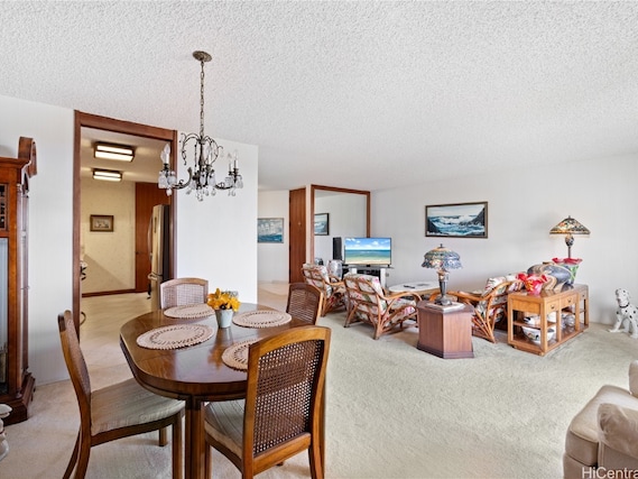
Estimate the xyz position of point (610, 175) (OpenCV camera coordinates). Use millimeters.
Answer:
(4034, -886, 4416)

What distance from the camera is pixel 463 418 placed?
2211 mm

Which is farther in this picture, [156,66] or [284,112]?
[284,112]

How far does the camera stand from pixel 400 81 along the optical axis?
227 cm

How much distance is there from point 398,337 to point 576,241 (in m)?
3.13

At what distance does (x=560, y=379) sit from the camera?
2819 millimetres

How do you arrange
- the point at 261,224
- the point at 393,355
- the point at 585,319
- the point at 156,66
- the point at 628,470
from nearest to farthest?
1. the point at 628,470
2. the point at 156,66
3. the point at 393,355
4. the point at 585,319
5. the point at 261,224

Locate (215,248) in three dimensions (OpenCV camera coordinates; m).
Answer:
(-1.22, 0.11, 3.72)

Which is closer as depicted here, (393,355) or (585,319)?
(393,355)

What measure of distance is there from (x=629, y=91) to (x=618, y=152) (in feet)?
7.65

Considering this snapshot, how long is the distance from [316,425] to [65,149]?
123 inches

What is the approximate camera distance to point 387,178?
6131mm

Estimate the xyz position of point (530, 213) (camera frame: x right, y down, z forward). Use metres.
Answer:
(3.43, -0.42, 5.15)

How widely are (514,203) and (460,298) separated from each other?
2.19m

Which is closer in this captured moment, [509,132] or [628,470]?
[628,470]

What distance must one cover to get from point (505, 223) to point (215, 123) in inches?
193

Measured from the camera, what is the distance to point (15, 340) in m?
2.18

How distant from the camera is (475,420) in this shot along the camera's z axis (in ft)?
7.20

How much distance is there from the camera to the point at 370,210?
7.73 meters

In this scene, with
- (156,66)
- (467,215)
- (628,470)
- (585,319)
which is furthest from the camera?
(467,215)

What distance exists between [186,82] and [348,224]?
20.6ft

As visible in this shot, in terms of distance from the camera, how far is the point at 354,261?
653cm

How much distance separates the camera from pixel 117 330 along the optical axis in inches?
167
